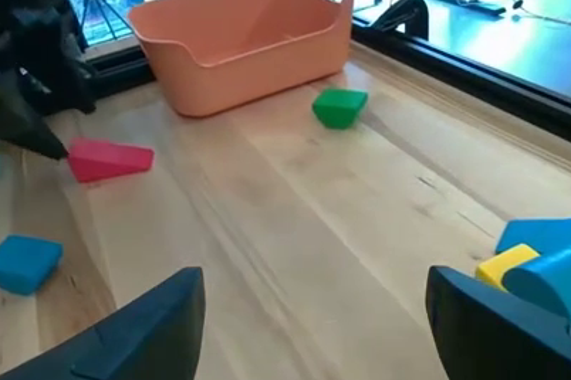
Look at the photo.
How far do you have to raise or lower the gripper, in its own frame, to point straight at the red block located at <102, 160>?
3.7 cm down

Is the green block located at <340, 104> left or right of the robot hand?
right

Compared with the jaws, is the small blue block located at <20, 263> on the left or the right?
left

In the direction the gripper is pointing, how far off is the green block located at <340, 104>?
27.5 cm

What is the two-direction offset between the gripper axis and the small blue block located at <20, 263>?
16.3 cm to the left, then 7.2 cm down

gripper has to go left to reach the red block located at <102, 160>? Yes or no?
yes

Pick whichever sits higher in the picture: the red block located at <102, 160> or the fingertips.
the red block located at <102, 160>

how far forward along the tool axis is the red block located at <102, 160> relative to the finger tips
25.3 cm

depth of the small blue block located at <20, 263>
27.3 cm

